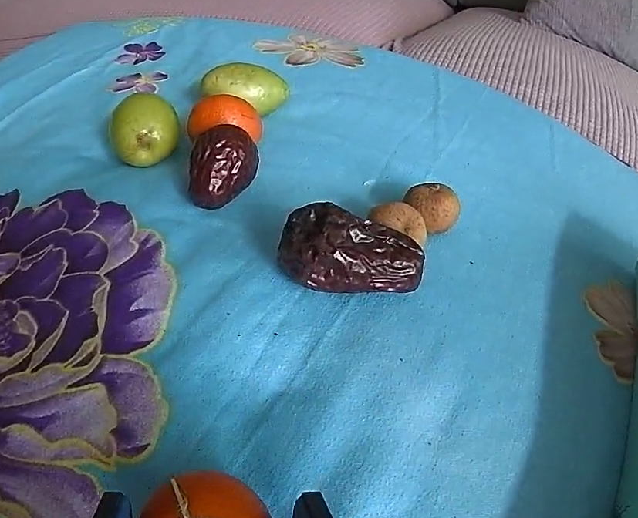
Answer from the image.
So how far away from us is the spot at 217,325 in this picture (centimetres)?
16.5
Which of the spot at 450,428 and the spot at 477,336 is at the greater distance from the camera?
spot at 477,336
Depth of the spot at 497,466 from the viewer (centimetres)?
13.9
